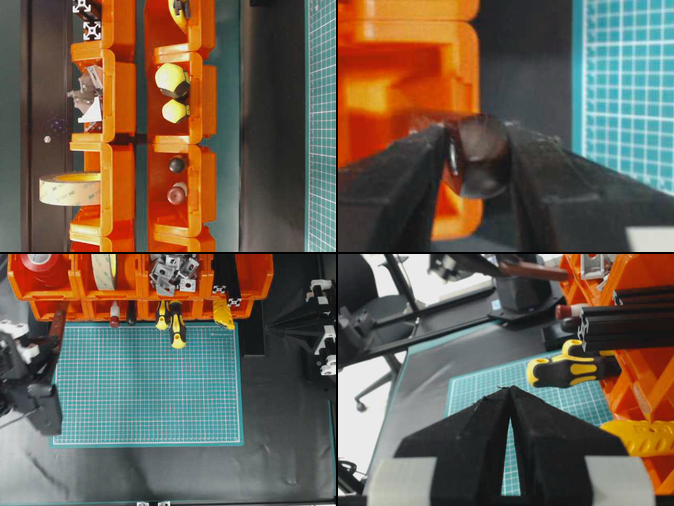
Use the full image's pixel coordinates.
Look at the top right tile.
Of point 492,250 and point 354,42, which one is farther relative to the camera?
point 492,250

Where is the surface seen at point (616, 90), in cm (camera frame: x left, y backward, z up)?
(-7.9, -36.6, 2.5)

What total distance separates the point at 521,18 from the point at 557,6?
0.04m

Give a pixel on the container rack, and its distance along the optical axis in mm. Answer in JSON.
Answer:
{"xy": [358, 76], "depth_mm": 355}

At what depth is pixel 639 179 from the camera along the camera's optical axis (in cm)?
36.3

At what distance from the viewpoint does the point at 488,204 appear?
446mm

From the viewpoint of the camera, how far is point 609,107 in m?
0.37

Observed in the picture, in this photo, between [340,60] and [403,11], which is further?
[340,60]

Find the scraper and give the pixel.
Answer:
(479, 165)

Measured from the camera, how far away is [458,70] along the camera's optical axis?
0.25m

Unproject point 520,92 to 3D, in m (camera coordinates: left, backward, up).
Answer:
(-0.012, -0.423, 0.028)

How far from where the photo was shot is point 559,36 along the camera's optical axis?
15.46 inches

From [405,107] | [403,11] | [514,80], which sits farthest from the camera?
[514,80]

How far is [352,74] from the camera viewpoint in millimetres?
357

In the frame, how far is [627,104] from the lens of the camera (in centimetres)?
36.2

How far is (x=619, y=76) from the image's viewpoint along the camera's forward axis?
36.3 centimetres

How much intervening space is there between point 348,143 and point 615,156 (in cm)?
19.6

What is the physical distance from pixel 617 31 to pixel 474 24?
5.45 inches

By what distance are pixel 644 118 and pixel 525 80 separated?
10.7 centimetres
